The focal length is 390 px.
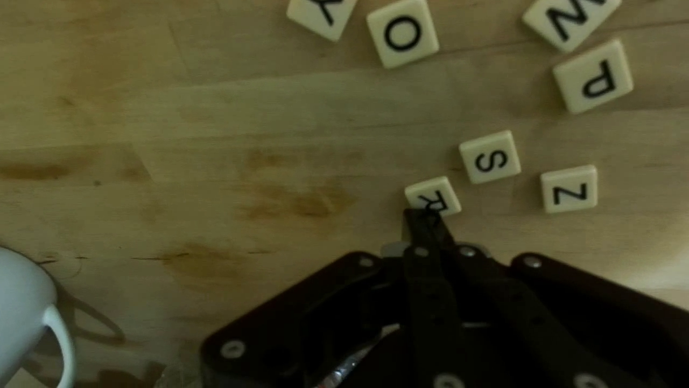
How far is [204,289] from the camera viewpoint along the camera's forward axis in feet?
0.802

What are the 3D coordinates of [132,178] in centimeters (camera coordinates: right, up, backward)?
(-10.5, 0.9, -19.2)

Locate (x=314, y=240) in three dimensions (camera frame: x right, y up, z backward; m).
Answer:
(-0.017, -0.022, -0.199)

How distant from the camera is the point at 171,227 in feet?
0.694

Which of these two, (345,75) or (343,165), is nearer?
(345,75)

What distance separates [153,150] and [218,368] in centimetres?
12.9

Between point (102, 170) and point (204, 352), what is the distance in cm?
14.8

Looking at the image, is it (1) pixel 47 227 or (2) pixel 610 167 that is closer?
(2) pixel 610 167

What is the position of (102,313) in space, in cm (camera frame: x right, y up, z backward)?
(-17.8, -8.5, -28.7)

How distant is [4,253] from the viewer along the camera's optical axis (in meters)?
0.246

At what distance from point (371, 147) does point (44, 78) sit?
0.138 meters

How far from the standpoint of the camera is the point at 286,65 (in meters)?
0.143

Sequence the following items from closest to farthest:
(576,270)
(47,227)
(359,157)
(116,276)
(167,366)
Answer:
(576,270), (359,157), (47,227), (116,276), (167,366)

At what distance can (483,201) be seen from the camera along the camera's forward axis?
16.7 cm

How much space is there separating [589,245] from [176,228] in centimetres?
20.1

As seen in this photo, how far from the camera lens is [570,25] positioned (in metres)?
0.115

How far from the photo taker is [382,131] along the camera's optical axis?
0.154m

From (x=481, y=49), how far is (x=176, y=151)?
0.434 feet

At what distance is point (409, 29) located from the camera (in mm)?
124

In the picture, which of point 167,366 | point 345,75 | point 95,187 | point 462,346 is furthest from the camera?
point 167,366

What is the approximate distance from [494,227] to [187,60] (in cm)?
14.3

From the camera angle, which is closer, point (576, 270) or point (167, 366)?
point (576, 270)

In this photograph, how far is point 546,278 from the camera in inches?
4.43
